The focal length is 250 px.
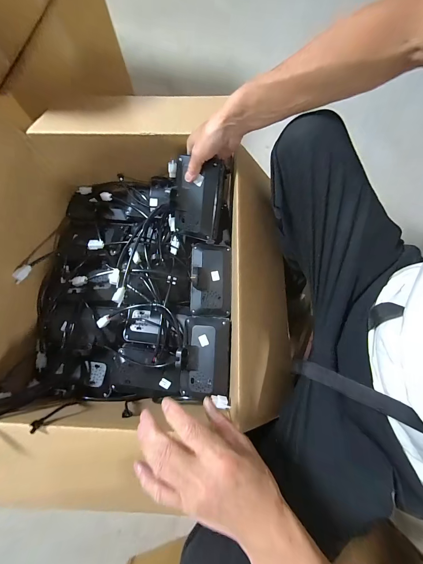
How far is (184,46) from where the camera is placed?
53.56 inches

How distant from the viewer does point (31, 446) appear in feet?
1.195

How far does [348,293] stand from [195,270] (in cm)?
29.7

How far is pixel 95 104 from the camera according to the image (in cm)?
57.8

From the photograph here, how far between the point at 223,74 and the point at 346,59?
1.572 m

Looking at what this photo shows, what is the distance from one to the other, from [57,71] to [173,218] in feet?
1.986

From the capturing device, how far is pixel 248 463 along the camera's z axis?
242 millimetres

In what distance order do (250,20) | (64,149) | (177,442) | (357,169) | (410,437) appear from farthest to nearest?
(250,20)
(64,149)
(357,169)
(410,437)
(177,442)

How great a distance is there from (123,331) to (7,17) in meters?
0.893

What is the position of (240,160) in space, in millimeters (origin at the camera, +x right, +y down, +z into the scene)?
(60, -251, 506)

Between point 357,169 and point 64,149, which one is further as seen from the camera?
point 64,149

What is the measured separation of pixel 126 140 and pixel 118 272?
0.887ft

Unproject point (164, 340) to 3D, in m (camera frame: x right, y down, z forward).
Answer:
(-0.103, 0.128, 0.540)

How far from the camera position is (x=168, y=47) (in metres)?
1.349

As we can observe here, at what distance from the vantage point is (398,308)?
35.5 cm

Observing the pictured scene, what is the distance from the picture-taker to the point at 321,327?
434mm

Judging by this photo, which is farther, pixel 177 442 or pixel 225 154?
pixel 225 154

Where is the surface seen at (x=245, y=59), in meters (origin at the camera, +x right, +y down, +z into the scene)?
(0.205, -1.334, 1.471)

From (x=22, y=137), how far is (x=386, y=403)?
30.67 inches

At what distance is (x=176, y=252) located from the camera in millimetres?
572

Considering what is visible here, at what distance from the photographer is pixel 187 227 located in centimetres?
52.8

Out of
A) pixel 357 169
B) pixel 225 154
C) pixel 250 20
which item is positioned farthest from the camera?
pixel 250 20

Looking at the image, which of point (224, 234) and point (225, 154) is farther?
point (224, 234)
